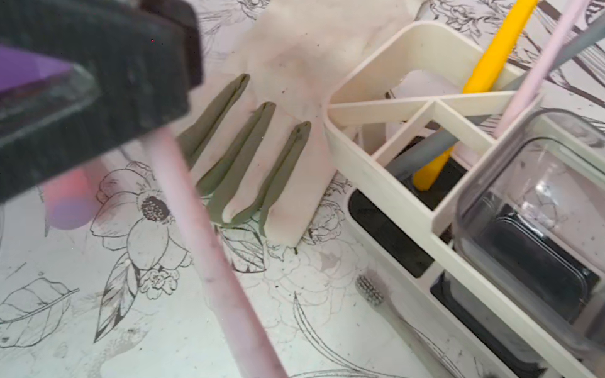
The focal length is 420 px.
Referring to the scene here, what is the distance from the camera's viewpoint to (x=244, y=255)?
0.951 ft

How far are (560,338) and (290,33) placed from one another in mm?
294

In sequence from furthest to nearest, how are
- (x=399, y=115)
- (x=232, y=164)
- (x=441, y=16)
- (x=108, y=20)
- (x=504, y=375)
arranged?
1. (x=441, y=16)
2. (x=232, y=164)
3. (x=504, y=375)
4. (x=399, y=115)
5. (x=108, y=20)

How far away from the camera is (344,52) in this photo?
33.2 cm

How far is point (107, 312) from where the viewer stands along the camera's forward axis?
292 mm

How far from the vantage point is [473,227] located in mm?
162

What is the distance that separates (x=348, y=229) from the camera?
0.28 m

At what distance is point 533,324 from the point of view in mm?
147

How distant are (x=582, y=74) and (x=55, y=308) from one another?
1.316 ft

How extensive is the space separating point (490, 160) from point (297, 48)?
0.22 m

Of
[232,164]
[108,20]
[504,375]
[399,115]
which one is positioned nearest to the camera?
[108,20]

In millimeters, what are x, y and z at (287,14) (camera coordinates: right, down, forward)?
(-11, -143, 370)

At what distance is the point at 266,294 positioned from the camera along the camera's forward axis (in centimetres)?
27.5

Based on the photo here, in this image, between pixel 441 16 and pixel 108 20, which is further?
pixel 441 16

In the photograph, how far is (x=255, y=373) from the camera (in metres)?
0.12

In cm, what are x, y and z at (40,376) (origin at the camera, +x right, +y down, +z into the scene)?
(-14.9, 10.1, 28.3)

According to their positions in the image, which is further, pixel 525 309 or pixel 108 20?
pixel 525 309

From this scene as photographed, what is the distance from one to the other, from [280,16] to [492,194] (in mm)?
266

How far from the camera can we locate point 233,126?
32.2 cm

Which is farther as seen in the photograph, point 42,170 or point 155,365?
point 155,365

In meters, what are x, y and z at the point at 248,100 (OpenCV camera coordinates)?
(-0.038, -0.064, 0.331)

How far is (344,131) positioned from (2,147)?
13.9 centimetres
